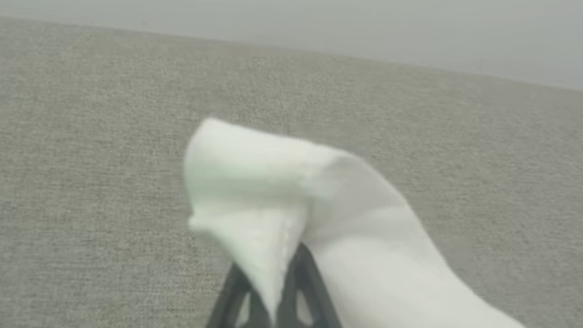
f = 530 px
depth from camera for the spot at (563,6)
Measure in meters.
approx. 0.559 meters
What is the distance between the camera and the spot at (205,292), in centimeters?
approx. 17.2 centimeters
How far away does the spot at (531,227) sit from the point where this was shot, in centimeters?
approx. 23.7 centimeters
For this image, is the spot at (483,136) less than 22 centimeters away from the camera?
no
